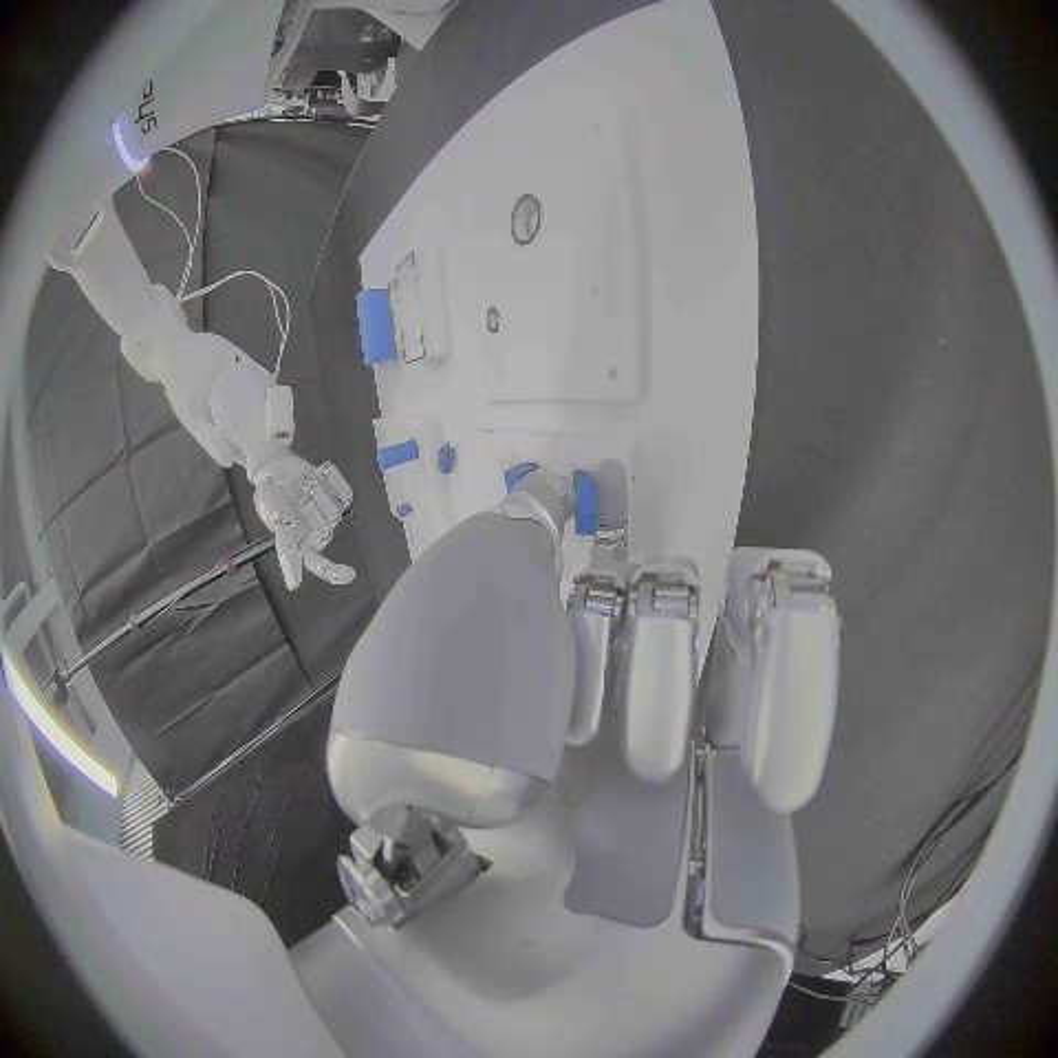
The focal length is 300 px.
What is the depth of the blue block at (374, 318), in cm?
24.7
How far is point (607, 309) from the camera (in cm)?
11.6
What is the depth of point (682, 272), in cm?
9.5
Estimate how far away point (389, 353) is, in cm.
25.6
